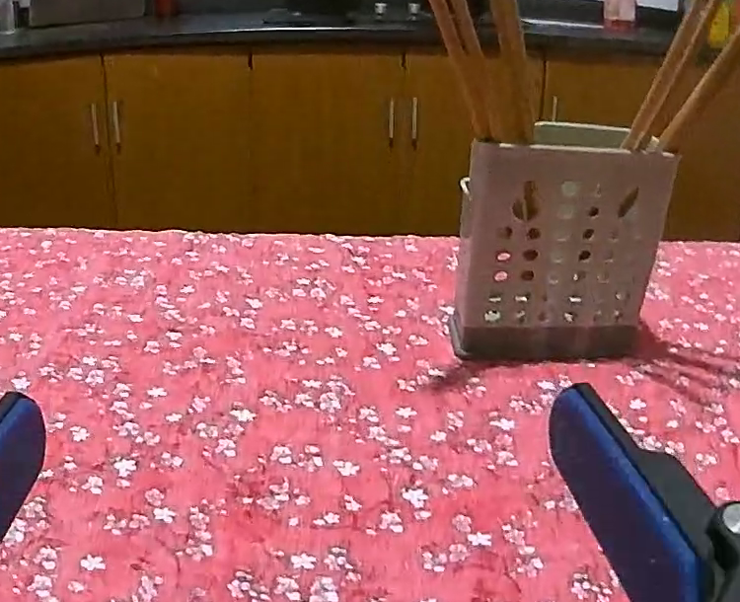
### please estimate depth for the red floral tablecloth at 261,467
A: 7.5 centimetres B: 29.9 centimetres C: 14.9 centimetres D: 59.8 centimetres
B: 29.9 centimetres

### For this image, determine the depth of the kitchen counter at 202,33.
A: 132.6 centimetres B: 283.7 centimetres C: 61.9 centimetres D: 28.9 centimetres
A: 132.6 centimetres

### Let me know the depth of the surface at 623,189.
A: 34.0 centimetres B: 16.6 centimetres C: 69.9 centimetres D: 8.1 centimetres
A: 34.0 centimetres

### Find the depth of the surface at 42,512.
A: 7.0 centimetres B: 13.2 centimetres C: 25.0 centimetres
C: 25.0 centimetres

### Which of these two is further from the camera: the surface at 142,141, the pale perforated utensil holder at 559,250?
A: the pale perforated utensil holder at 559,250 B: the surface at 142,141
B: the surface at 142,141

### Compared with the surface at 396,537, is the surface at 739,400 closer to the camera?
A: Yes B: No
B: No

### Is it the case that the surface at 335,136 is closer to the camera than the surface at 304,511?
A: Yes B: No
B: No

